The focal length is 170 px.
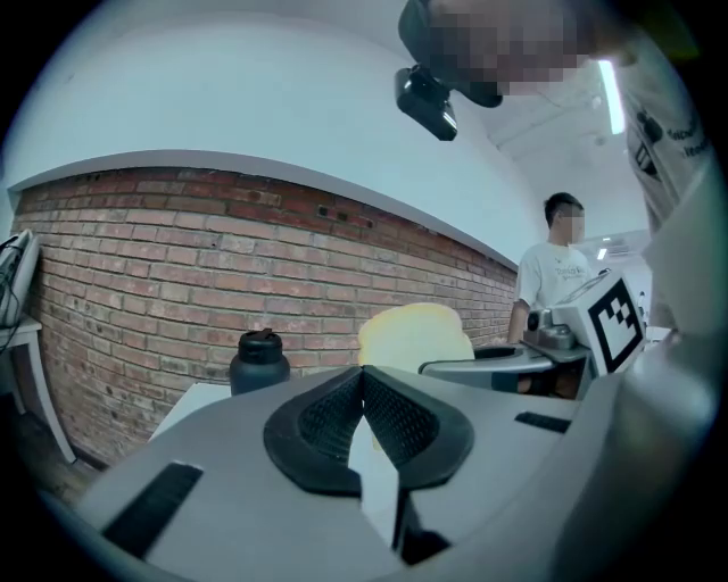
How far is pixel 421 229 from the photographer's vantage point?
78.9 cm

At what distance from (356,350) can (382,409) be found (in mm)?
562

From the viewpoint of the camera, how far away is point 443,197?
68.0 centimetres

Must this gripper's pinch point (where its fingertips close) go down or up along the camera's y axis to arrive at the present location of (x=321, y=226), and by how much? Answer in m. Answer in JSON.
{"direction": "up", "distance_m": 0.269}

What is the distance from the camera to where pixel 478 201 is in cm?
84.8

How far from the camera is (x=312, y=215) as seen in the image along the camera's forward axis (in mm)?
563

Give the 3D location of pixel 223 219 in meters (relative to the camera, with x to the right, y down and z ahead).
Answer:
(-0.442, -0.215, 0.435)

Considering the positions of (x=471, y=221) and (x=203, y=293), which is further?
(x=471, y=221)

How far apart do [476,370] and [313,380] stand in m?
0.102

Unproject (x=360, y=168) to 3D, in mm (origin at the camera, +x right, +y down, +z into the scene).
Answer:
(-10, -388, 494)

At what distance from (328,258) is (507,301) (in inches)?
63.17

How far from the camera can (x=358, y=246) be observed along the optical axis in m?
0.641

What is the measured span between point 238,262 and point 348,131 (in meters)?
0.578

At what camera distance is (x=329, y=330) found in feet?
1.899

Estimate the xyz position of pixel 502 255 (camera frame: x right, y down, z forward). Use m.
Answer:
(0.936, -0.219, 0.961)

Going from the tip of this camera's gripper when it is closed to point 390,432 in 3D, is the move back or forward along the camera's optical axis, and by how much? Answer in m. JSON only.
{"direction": "back", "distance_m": 0.035}

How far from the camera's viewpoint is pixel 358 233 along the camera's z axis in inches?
25.29

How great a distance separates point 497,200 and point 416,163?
2.921 ft

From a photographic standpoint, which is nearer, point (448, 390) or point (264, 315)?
point (448, 390)

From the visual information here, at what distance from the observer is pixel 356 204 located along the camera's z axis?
63.9 centimetres

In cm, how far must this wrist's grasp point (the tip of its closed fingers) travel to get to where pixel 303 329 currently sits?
48.5

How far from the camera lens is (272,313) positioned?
0.501 meters

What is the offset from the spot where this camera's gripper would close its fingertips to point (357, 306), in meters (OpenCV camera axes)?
(-0.028, 0.016, 0.520)

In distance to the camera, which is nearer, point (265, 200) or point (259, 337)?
point (259, 337)

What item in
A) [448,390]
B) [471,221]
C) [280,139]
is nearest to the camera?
[448,390]

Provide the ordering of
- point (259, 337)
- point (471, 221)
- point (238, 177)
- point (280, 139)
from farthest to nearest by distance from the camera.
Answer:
point (471, 221)
point (238, 177)
point (280, 139)
point (259, 337)

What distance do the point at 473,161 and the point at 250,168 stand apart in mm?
1307
